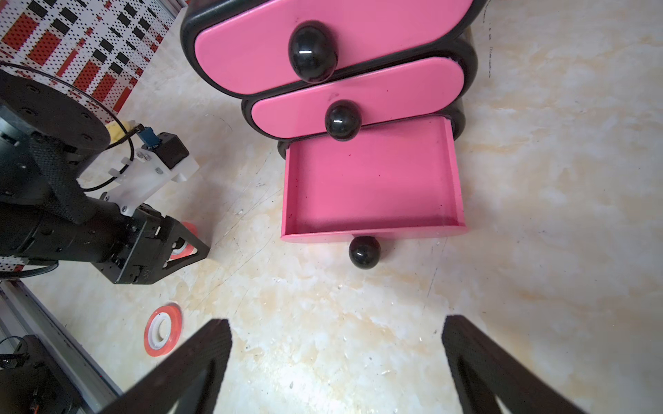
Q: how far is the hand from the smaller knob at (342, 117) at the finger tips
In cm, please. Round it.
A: roughly 15 centimetres
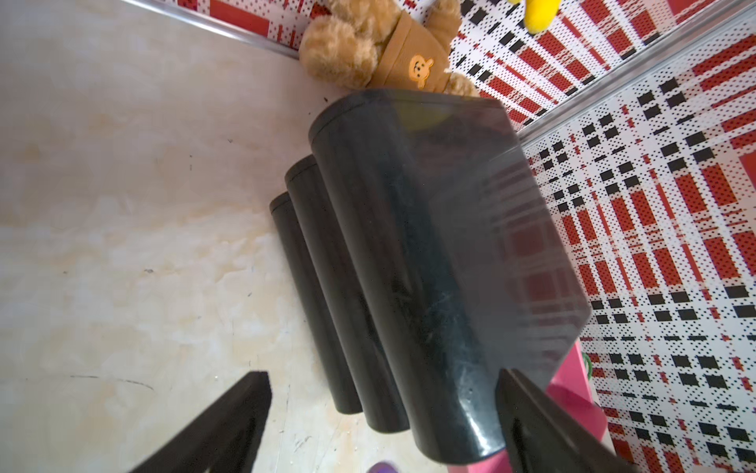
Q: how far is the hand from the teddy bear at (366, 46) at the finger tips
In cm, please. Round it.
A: roughly 35 centimetres
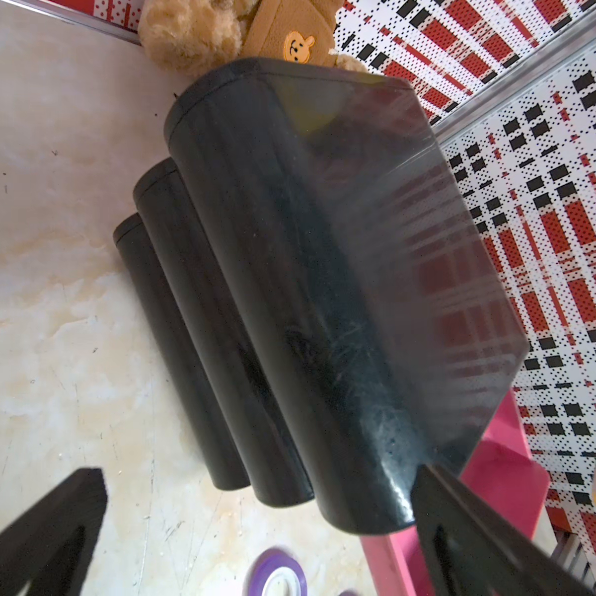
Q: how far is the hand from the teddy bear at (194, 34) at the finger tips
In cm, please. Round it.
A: roughly 32 centimetres
